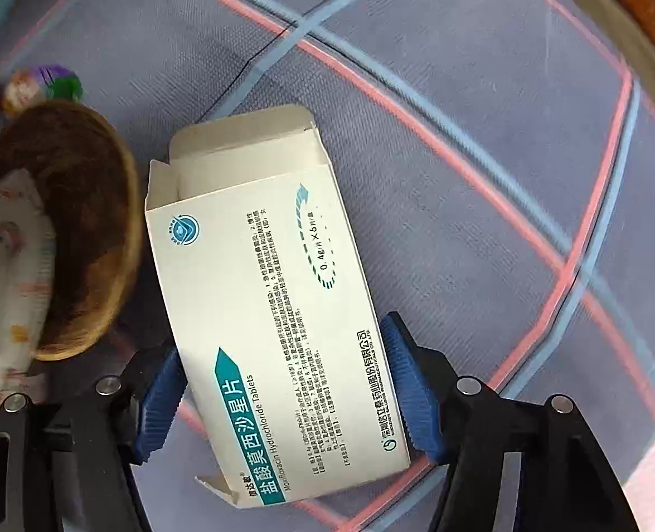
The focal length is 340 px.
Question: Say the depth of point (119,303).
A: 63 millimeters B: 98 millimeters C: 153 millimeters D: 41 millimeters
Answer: B

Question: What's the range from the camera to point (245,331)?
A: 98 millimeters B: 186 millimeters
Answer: A

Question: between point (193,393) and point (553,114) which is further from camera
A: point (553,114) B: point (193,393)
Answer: A

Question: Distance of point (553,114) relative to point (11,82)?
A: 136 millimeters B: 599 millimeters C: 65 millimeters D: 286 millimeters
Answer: D

